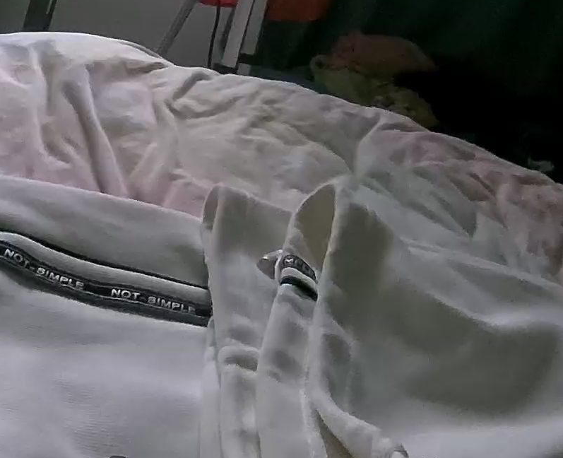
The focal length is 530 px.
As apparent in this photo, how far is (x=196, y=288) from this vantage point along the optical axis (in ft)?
0.841

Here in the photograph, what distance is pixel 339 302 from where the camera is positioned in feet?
0.791

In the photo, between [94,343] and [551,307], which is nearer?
[94,343]

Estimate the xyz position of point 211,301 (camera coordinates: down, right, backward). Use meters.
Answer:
(0.035, -0.034, -0.252)

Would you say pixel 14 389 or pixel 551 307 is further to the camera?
pixel 551 307

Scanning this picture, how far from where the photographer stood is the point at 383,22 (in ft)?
4.940

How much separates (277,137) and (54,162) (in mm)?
212

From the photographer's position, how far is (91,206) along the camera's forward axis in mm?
274

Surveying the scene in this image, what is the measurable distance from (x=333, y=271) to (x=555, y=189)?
1.606 ft

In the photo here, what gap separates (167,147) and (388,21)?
131.0cm

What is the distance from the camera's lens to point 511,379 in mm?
238

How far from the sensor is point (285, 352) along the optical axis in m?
0.206

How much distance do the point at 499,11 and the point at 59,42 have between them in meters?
1.399

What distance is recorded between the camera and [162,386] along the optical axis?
19.2 cm

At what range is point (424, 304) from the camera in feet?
0.842

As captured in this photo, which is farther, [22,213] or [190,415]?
[22,213]

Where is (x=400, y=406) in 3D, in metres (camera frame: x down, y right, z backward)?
(0.076, 0.053, -0.216)

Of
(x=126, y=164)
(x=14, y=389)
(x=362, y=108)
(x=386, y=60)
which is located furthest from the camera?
(x=386, y=60)

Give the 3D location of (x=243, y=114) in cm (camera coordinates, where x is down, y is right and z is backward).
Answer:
(-11.1, -3.6, -50.1)

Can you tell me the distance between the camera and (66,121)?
388mm

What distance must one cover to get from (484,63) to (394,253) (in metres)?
1.474

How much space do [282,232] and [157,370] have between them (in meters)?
0.121

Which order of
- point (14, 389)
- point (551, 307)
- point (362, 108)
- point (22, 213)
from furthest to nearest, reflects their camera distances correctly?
point (362, 108), point (551, 307), point (22, 213), point (14, 389)
